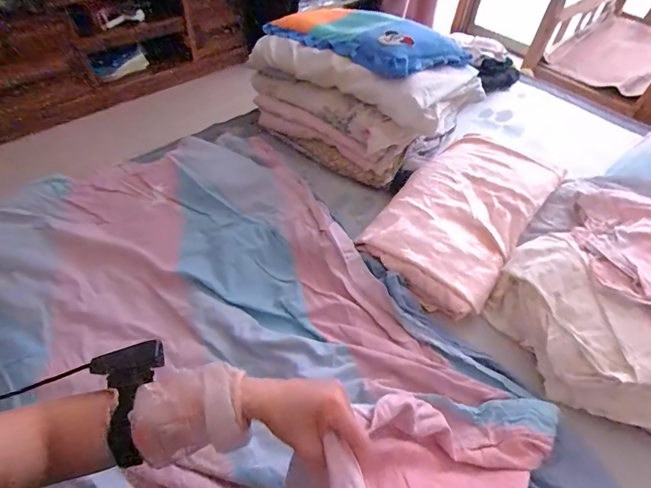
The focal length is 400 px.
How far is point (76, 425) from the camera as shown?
397 mm

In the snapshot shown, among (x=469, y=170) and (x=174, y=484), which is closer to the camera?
(x=174, y=484)

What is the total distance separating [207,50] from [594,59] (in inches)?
75.45

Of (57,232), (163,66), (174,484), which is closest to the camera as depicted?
(174,484)

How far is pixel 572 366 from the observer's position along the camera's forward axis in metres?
0.66

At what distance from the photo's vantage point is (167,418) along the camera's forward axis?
0.40m

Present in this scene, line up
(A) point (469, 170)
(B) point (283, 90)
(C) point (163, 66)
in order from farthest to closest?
(C) point (163, 66) → (B) point (283, 90) → (A) point (469, 170)

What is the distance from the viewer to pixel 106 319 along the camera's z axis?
71.2cm

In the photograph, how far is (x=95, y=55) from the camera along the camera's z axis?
1686 millimetres

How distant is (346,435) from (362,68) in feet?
2.58

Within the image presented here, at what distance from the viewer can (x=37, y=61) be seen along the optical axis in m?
1.62

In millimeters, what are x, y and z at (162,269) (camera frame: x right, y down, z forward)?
(-326, 51, 797)

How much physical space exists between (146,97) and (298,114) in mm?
1223

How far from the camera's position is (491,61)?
1.34 metres

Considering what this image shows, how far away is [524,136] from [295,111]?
2.328ft

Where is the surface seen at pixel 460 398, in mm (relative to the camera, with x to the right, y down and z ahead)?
(228, 261, 674)

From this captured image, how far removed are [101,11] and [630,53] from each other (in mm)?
2250

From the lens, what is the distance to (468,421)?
0.64 meters

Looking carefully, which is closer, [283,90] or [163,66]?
[283,90]

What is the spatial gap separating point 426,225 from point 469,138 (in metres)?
0.35

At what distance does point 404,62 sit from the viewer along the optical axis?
2.892 feet

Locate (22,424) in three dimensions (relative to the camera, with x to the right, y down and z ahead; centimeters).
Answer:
(-28.6, 17.1, 37.6)

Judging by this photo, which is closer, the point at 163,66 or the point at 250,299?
the point at 250,299
